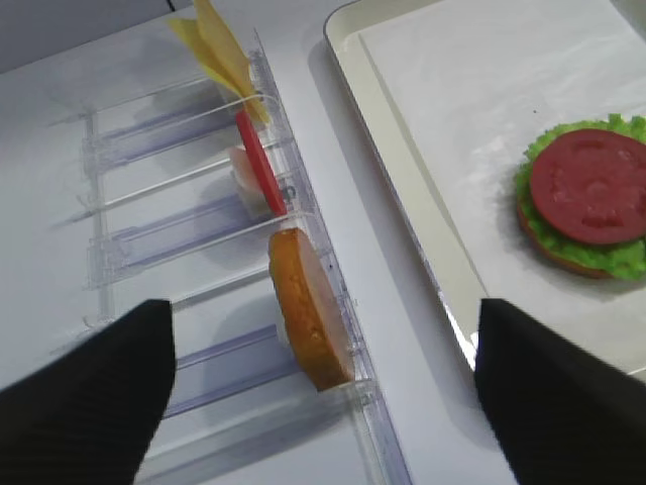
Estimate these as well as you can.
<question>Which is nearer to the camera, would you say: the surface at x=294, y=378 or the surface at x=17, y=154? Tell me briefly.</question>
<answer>That would be the surface at x=294, y=378.</answer>
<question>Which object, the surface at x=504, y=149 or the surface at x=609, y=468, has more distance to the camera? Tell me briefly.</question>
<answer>The more distant is the surface at x=504, y=149.</answer>
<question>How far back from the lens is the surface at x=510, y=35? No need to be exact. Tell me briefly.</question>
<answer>About 42cm from the camera.</answer>
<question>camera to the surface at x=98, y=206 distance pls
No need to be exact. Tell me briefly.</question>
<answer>Maybe 42cm.</answer>
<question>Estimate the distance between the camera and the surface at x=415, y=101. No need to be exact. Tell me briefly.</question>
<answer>It's roughly 41cm from the lens.</answer>
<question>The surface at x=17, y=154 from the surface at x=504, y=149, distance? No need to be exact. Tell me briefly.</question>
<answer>approx 43cm</answer>
